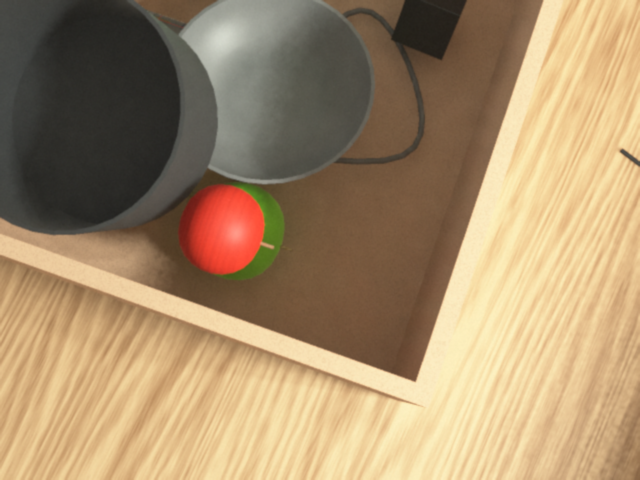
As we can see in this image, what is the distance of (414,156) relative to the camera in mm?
780

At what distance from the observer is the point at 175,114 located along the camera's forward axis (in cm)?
67.4

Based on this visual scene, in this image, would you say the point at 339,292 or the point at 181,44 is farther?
the point at 339,292

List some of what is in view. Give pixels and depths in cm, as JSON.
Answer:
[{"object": "bowl", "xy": [282, 85], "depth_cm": 73.5}]

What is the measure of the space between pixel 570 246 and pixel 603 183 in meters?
0.063

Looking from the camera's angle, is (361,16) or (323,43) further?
(361,16)

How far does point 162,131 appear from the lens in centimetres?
67.6

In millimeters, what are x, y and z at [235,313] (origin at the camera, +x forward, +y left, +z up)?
(758, 71, -62)

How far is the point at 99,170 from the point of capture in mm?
683

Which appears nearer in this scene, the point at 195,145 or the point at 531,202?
the point at 195,145

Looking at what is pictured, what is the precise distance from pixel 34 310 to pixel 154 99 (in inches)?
8.68

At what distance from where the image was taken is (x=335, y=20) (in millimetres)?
720

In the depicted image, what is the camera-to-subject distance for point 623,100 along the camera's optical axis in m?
0.791

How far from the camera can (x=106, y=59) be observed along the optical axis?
0.680m

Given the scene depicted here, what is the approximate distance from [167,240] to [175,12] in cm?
20.6

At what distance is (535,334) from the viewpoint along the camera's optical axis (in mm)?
759

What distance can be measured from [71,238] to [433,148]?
32.1 cm

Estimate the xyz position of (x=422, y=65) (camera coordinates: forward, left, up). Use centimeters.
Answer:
(79.3, -9.0, 15.4)
